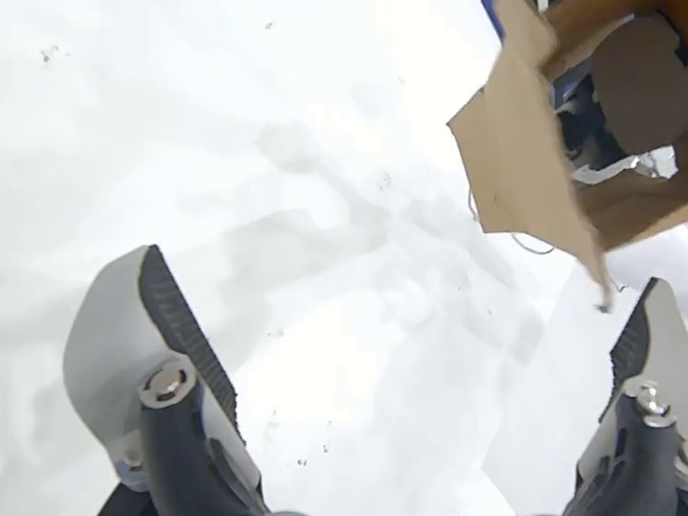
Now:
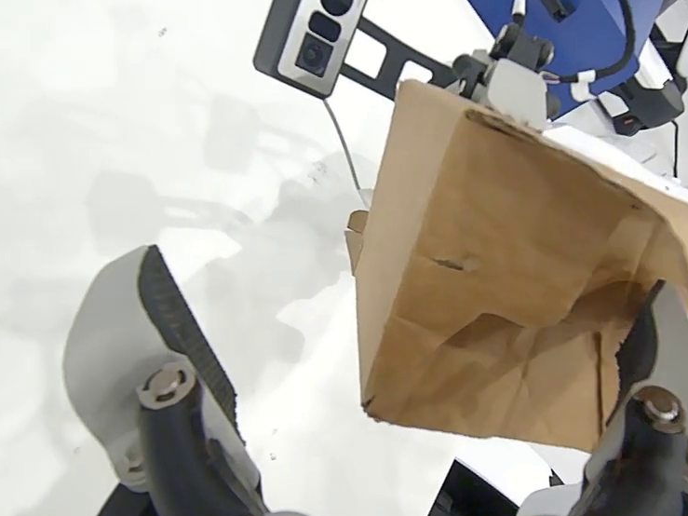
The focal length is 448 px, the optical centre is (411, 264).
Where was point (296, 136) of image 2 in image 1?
[366, 143]
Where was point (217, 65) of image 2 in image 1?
[305, 64]
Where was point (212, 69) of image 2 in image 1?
[301, 66]
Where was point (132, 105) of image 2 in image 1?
[230, 83]
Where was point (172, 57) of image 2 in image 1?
[269, 47]
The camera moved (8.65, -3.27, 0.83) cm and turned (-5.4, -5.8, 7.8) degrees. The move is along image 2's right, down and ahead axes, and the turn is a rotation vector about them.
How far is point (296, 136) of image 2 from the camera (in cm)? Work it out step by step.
In image 1: (366, 143)
Lens distortion: small
With the camera's turn undone = (366, 143) rotated by (5.4, 5.8, -7.8) degrees = (391, 102)
Shift in x = 391 - 296 = 95 px
Pixels from centre = 391 - 411 = -20 px
Depth = (focal length * move right - pixels from centre * move ahead) / shift = (448 * 8.65 - (-20) * 0.83) / 95 = (3875.2 - (-16.6)) / 95 = 3891.8 / 95 = 41.0 cm
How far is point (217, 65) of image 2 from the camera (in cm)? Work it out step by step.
In image 1: (305, 64)
Lens distortion: small
With the camera's turn undone = (305, 64) rotated by (5.4, 5.8, -7.8) degrees = (319, 30)
Shift in x = 319 - 217 = 102 px
Pixels from centre = 319 - 411 = -92 px
Depth = (focal length * move right - pixels from centre * move ahead) / shift = (448 * 8.65 - (-92) * 0.83) / 102 = (3875.2 - (-76.36)) / 102 = 3951.56 / 102 = 38.7 cm
